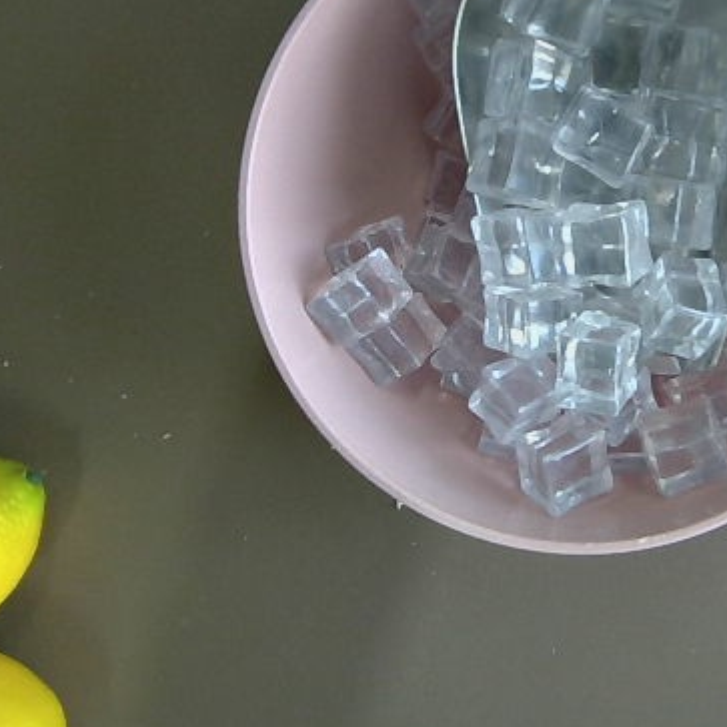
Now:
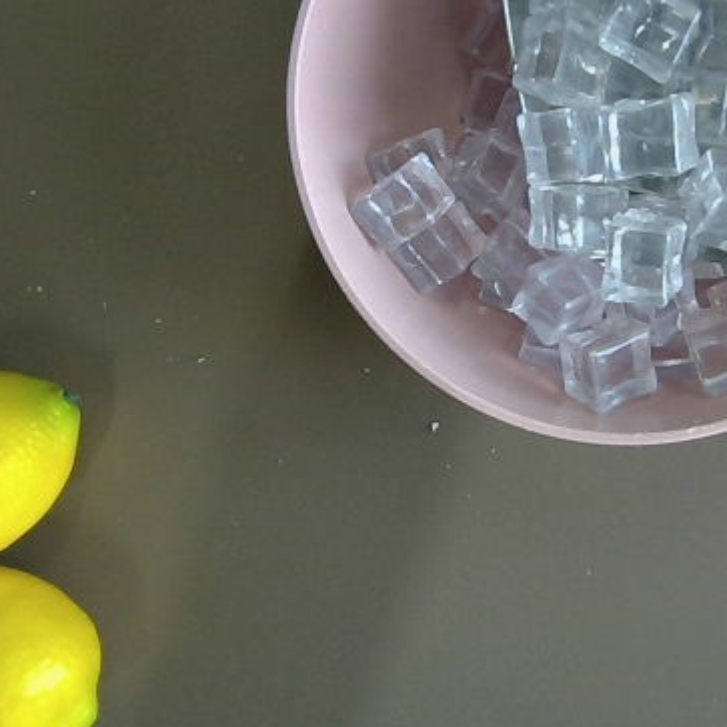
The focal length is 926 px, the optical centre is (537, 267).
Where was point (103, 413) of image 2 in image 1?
[69, 489]
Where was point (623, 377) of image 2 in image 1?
[581, 475]
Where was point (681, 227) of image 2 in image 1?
[635, 333]
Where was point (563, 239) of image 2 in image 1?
[518, 339]
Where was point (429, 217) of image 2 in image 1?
[382, 315]
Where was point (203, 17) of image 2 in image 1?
[169, 93]
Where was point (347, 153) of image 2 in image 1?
[304, 245]
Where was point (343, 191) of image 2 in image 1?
[298, 285]
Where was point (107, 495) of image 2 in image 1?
[73, 570]
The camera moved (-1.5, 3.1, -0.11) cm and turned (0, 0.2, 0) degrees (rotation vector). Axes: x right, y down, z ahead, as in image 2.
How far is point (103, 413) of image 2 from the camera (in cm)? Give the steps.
Same point in image 1: (69, 489)
Lens distortion: small
Without the rotation = (69, 489) rotated by (0, -0.2, 0) degrees = (65, 489)
Shift in y = 489 − 413 = 76 px
Pixels from centre = 489 − 267 = 222 px
Depth = (focal length × move down − pixels from centre × move ahead) / shift = (926 × 3.1 − 222 × (-0.11)) / 76 = (2870.6 − (-24.42)) / 76 = 2895.02 / 76 = 38.1 cm
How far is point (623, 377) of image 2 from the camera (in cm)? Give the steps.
Same point in image 1: (581, 475)
Lens distortion: small
Without the rotation = (581, 475) rotated by (0, -0.2, 0) degrees = (578, 475)
Shift in y = 475 − 377 = 98 px
Pixels from centre = 475 − 267 = 208 px
Depth = (focal length × move down − pixels from centre × move ahead) / shift = (926 × 3.1 − 208 × (-0.11)) / 98 = (2870.6 − (-22.88)) / 98 = 2893.48 / 98 = 29.5 cm
